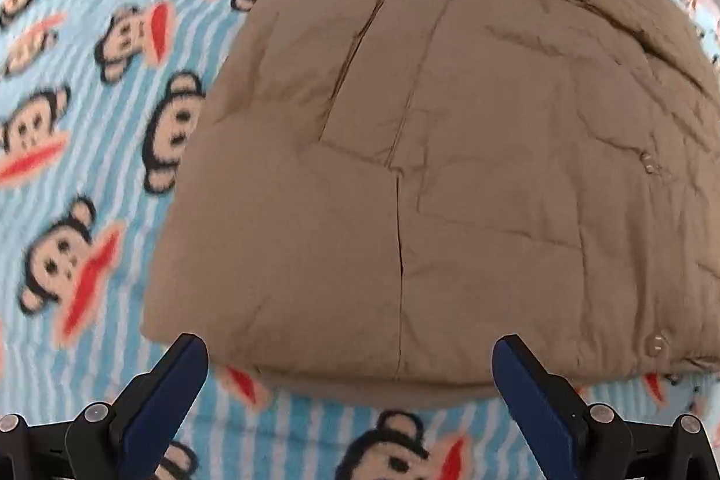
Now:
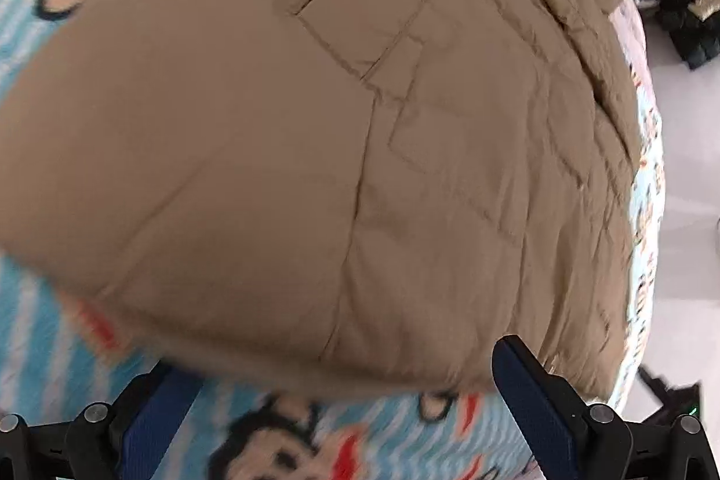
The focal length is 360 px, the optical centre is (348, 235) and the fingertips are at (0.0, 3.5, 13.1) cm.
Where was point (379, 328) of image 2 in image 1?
[439, 348]
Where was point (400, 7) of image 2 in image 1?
[398, 89]
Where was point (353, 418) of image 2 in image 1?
[452, 425]
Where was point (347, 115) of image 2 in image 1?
[377, 204]
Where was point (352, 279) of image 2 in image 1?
[408, 317]
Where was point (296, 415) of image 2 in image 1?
[406, 429]
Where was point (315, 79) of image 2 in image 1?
[345, 187]
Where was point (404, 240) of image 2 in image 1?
[449, 279]
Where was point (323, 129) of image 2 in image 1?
[361, 222]
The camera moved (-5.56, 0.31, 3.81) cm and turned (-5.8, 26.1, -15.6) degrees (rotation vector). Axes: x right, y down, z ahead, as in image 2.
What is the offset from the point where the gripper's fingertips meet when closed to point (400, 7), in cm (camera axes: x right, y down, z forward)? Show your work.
Same point in image 1: (398, 89)
Lens distortion: significant, but it mostly cancels in the depth
Without the rotation = (398, 89) rotated by (5.8, -26.1, 15.6) degrees = (277, 39)
Parallax in x = 277 - 400 = -123 px
Pixels from centre = 277 - 348 = -71 px
Depth = (focal length * move right - pixels from centre * move ahead) / parallax = (360 * (-5.56) - (-71) * 3.81) / (-123) = (-2001.6 - (-270.51)) / (-123) = -1731.09 / (-123) = 14.1 cm
Right of the camera: about 2.4 cm
Down from the camera: about -10.6 cm
Offset = (right, down, depth) - fingertips = (2.4, -10.6, 14.1) - (0.0, 3.5, 13.1) = (2.4, -14.1, 1.0) cm
If I closed now, would that point be between the fingertips? no
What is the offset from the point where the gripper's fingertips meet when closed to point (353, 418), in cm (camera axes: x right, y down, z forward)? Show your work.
Same point in image 1: (452, 425)
Lens distortion: significant, but it mostly cancels in the depth
Without the rotation = (452, 425) rotated by (5.8, -26.1, 15.6) degrees = (238, 379)
Parallax in x = 238 - 353 = -115 px
Pixels from centre = 238 - 348 = -110 px
Depth = (focal length * move right - pixels from centre * move ahead) / parallax = (360 * (-5.56) - (-110) * 3.81) / (-115) = (-2001.6 - (-419.1)) / (-115) = -1582.5 / (-115) = 13.8 cm
Right of the camera: about 0.2 cm
Down from the camera: about 7.7 cm
Offset = (right, down, depth) - fingertips = (0.2, 7.7, 13.8) - (0.0, 3.5, 13.1) = (0.2, 4.2, 0.7) cm
If I closed now, would that point be between the fingertips? no
